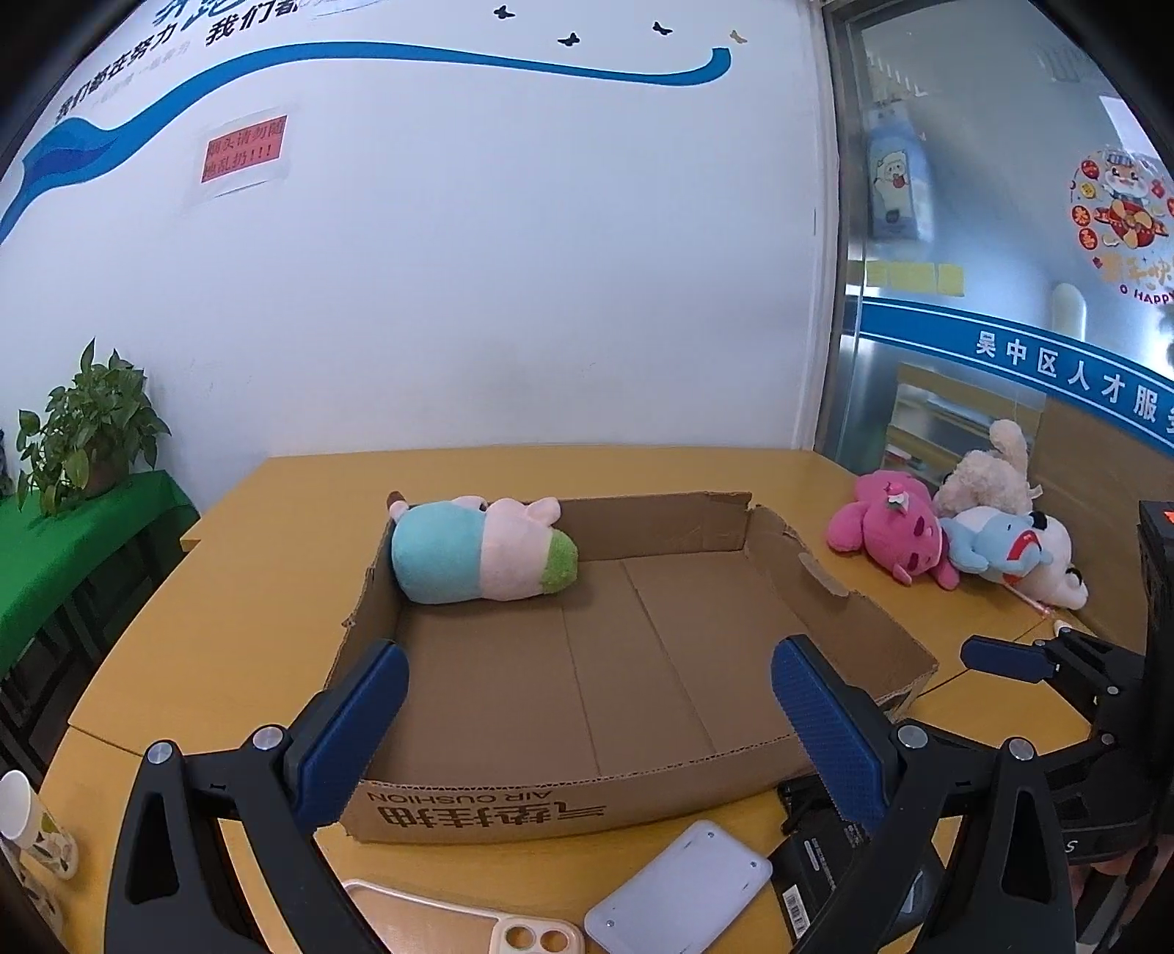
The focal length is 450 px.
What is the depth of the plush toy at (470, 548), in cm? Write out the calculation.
Physical size ≈ 18.4 cm
Opposite edges: (389, 548), (576, 548)
Size in pixels = 576 − 389 = 187 px
Distance = focal length × physical size ÷ size in pixels = 450 × 18.4 ÷ 187 = 44.3 cm
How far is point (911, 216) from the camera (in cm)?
69.8
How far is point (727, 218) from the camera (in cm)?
84.0
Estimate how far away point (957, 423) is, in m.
0.716
